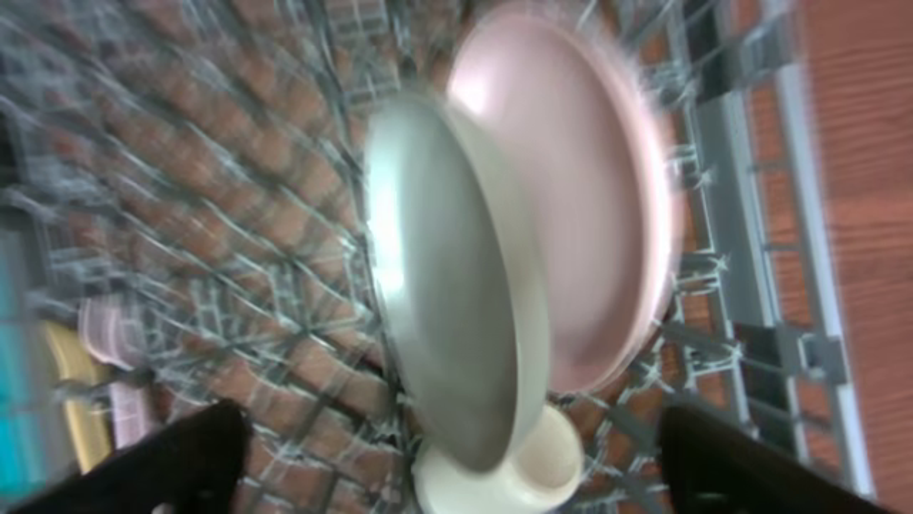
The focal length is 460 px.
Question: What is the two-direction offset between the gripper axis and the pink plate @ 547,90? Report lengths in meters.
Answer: 0.043m right, 0.051m up

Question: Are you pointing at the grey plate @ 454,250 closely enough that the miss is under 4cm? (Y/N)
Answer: Y

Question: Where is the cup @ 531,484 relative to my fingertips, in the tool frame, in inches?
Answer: 1.6in right, 5.7in down, 4.0in forward

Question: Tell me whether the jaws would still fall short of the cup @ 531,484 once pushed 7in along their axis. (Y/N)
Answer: N

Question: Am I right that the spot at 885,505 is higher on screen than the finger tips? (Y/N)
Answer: N

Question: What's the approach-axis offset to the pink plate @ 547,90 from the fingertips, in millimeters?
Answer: 154mm

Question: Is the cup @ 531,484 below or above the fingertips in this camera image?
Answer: below

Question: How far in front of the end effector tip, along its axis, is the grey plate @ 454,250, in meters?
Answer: 0.146m

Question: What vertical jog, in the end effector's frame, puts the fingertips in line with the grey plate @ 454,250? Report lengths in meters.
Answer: 0.026m down

